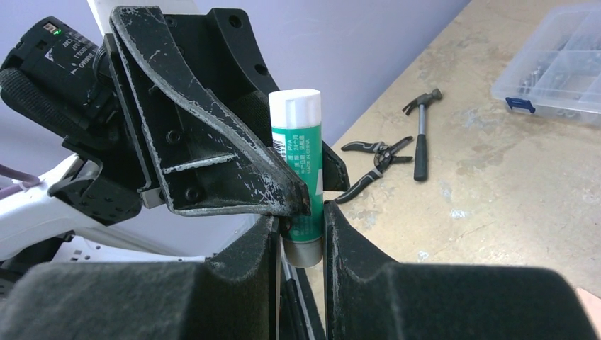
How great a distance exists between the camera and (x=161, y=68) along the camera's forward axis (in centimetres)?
13.5

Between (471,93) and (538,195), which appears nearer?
(538,195)

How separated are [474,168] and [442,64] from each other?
0.778ft

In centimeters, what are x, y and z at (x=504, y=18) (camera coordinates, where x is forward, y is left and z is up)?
(49.3, -32.1, 25.3)

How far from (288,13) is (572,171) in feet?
1.592

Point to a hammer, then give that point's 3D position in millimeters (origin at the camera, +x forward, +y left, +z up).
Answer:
(423, 142), at (474, -181, 50)

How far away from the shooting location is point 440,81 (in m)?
0.527

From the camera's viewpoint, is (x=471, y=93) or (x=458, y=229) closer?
(x=458, y=229)

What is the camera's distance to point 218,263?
0.074 m

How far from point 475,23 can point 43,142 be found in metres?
0.816

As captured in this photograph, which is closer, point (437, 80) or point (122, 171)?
point (122, 171)

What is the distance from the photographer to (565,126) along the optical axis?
0.343m

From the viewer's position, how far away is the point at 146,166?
160 millimetres

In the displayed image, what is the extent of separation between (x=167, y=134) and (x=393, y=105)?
0.507 m

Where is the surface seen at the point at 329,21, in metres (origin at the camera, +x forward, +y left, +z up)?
(0.578, -0.043, 0.288)

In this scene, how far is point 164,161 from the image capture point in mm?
149

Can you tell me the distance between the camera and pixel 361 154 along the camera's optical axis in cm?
58.5

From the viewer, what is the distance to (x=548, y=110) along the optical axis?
34.3 cm
